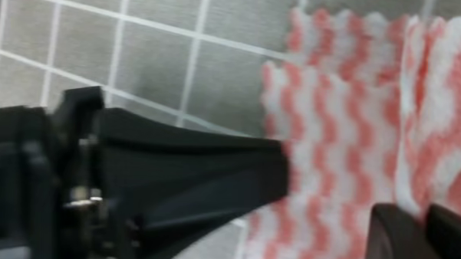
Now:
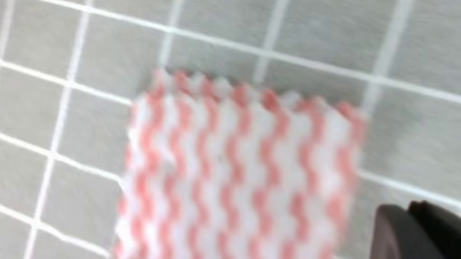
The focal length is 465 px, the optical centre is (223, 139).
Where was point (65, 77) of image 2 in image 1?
[193, 28]
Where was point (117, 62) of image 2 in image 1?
[249, 6]
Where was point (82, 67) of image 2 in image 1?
[209, 14]
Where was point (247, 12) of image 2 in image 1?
out of view
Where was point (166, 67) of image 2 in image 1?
[306, 8]
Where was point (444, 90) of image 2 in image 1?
out of view
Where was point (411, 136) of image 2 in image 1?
out of view
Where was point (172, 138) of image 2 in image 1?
[311, 88]
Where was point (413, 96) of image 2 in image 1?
out of view
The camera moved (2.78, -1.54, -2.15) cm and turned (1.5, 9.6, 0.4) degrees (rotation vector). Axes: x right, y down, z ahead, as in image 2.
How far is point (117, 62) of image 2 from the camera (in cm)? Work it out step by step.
Match in image 1: (249, 6)
Lens distortion: small
Corrected for the turn = (249, 6) rotated by (-1.5, -9.6, -0.4) degrees = (170, 19)
Parallax in x = 170 - 117 = 53 px
Pixels from centre = 170 - 223 = -53 px
Depth = (focal length × move right - pixels from centre × move ahead) / parallax = (465 × 2.78 - (-53) × (-2.15)) / 53 = (1292.7 - 113.95) / 53 = 1178.75 / 53 = 22.2 cm
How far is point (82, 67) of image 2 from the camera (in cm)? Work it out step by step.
Match in image 1: (209, 14)
Lens distortion: small
Corrected for the turn = (209, 14) rotated by (-1.5, -9.6, -0.4) degrees = (129, 25)
Parallax in x = 129 - 82 = 47 px
Pixels from centre = 129 - 223 = -94 px
Depth = (focal length × move right - pixels from centre × move ahead) / parallax = (465 × 2.78 - (-94) × (-2.15)) / 47 = (1292.7 - 202.1) / 47 = 1090.6 / 47 = 23.2 cm
